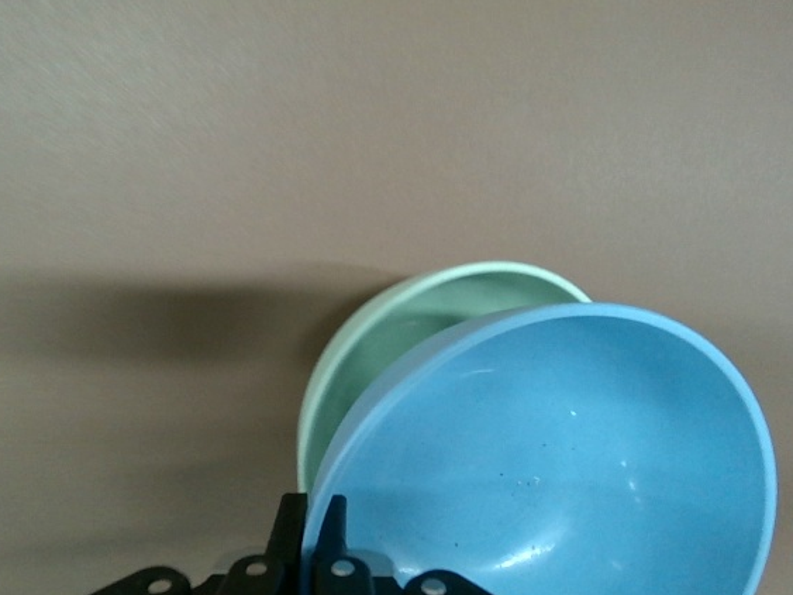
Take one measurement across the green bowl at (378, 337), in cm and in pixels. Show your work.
Physical span ≈ 11.4 cm
Edge pixels: (299, 422), (531, 265)
Span in pixels = √((531 - 299)² + (422 - 265)²) = 280 px
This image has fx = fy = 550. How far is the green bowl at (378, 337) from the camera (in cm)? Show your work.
Depth = focal length · physical span / span in pixels = 550 · 11.4 / 280 = 22.4 cm
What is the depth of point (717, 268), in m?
0.300
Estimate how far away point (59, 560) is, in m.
0.218
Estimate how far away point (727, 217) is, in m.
0.294
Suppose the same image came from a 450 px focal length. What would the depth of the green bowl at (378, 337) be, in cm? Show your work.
Depth = focal length · physical span / span in pixels = 450 · 11.4 / 280 = 18.3 cm
